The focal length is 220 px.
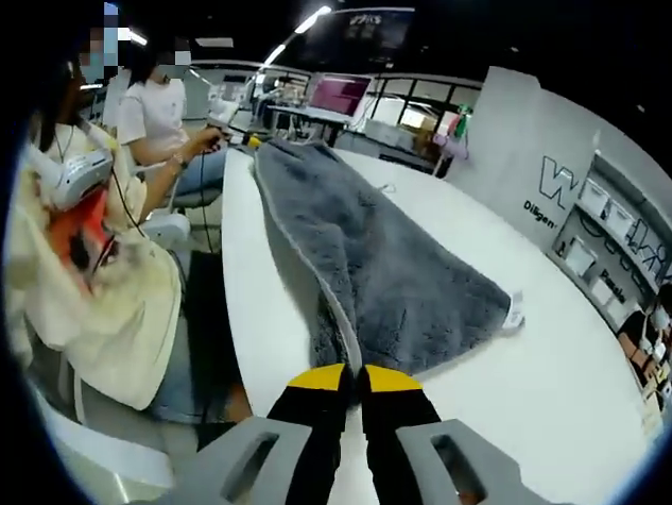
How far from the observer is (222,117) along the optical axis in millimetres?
453

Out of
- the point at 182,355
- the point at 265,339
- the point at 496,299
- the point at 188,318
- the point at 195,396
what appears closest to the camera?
the point at 265,339

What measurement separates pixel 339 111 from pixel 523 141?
7.989 feet

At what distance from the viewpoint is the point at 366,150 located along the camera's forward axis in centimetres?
243.2

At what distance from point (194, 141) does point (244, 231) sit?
45.8cm

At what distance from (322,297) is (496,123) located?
10.316 feet

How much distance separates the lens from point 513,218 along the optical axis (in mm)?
2062

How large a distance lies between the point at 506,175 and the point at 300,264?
2930 millimetres

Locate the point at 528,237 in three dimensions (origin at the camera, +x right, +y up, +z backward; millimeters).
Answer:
(2240, 213, -1922)

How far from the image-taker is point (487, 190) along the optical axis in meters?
2.273

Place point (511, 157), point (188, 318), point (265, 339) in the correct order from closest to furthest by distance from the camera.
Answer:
point (265, 339) → point (188, 318) → point (511, 157)

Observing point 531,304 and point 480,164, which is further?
point 480,164

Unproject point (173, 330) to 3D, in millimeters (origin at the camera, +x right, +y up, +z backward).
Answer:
(-277, -125, -290)

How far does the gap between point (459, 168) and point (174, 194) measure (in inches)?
118.21

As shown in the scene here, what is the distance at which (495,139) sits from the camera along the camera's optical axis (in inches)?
79.48

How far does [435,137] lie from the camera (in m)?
2.067

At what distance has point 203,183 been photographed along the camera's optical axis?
0.872 meters

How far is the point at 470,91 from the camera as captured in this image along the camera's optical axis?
2.660 m

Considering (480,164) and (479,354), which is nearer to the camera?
(479,354)

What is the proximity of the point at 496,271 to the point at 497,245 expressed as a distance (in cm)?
19.9

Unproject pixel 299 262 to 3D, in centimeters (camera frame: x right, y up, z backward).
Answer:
(-3.3, -0.8, -20.1)

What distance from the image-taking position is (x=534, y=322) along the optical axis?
225mm

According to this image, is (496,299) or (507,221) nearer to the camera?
(496,299)
